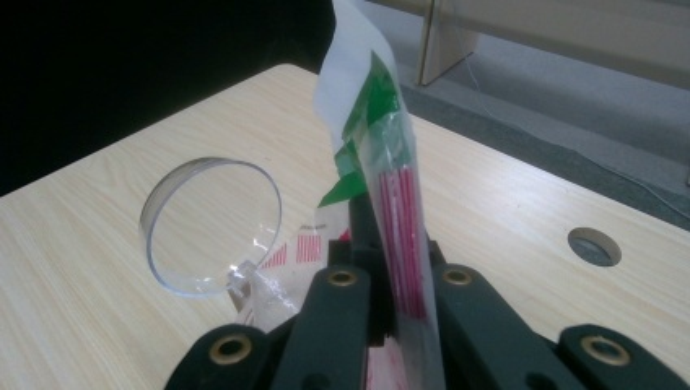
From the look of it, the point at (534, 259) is 34.7 centimeters from the camera.
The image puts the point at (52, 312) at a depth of 30.9 centimeters.
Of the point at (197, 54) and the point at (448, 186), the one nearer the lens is the point at (448, 186).
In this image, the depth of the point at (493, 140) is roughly 150.6 centimeters.
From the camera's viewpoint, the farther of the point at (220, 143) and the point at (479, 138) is the point at (479, 138).
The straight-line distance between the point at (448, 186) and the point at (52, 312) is 41.2 centimeters.
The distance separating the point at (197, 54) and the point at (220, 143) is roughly 47.6 centimeters.
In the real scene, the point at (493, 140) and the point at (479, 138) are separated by 6.2 centimeters, point to point.
